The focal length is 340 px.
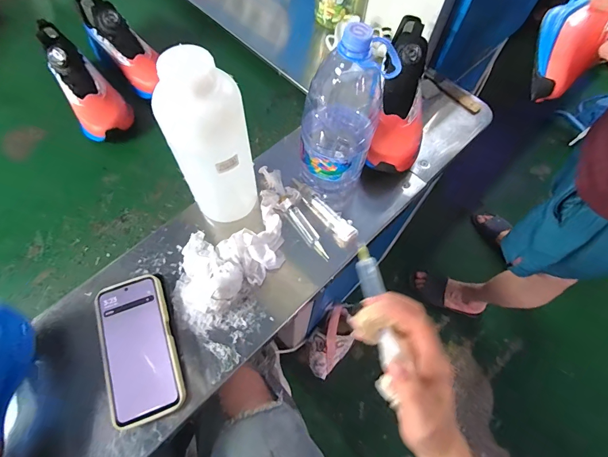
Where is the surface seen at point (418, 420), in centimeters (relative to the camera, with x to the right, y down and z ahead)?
(8.7, 14.6, 25.8)

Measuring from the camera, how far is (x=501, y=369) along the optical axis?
3.779 feet

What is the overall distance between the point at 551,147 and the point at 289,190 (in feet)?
4.949

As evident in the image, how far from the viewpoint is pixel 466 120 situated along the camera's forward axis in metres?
0.634

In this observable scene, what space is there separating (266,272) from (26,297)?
0.352 meters

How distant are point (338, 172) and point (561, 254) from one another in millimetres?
481

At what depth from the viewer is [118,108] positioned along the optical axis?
0.619m

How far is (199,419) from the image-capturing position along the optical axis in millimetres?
486

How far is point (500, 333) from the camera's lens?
3.912 feet

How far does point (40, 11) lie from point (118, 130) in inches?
17.88

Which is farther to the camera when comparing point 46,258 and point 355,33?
point 46,258

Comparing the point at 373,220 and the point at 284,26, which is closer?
the point at 373,220

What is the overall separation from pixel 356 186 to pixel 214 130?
28.9 cm

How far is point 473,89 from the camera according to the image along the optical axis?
1.231 meters

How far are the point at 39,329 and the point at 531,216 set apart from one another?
85.9cm

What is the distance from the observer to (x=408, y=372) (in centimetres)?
25.9

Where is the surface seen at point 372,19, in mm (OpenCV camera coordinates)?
(145, -443, 721)

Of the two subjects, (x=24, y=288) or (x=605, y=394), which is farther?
(x=605, y=394)

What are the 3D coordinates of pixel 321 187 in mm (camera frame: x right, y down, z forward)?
(29, -66, 554)

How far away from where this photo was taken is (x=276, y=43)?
98.8 cm

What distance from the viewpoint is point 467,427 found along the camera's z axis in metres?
1.052

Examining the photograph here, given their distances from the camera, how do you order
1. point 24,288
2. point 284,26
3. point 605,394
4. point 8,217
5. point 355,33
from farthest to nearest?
1. point 605,394
2. point 284,26
3. point 8,217
4. point 24,288
5. point 355,33

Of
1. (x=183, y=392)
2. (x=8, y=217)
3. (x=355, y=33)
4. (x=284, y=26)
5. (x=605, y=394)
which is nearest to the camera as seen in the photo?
(x=355, y=33)
